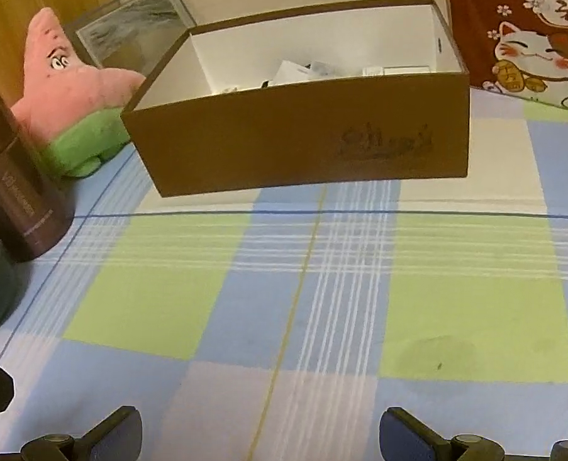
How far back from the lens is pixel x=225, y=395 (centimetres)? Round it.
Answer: That's 33 cm.
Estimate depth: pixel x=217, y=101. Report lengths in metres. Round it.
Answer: That's 0.43 m.
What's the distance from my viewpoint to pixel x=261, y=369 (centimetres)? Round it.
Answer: Around 34 cm.
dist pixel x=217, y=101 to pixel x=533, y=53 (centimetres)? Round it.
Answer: roughly 38 cm
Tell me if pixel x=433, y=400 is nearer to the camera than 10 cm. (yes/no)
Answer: no
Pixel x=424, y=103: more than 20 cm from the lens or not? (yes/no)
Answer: yes
